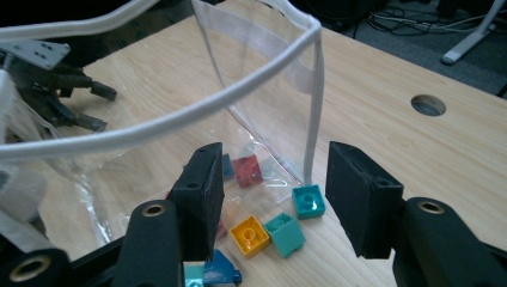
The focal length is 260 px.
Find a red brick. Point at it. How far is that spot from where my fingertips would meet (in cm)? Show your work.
Where the fingertips would meet: pixel (273, 158), depth ≈ 11.2 cm
Red brick: pixel (248, 171), depth ≈ 32.6 cm
Ahead = object depth - fingertip depth = 32.6 - 11.2 = 21.4 cm
Right of the fingertips ≈ -1.5 cm
Down from the fingertips ≈ 2.8 cm
Distance = √(ahead² + right² + down²) = √(21.4² + (-1.5)² + 2.8²) = 21.6 cm
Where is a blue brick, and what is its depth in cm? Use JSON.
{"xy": [218, 269], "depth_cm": 25.0}
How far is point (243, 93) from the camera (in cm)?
14.2
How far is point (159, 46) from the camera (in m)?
0.564
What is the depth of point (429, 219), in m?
0.061
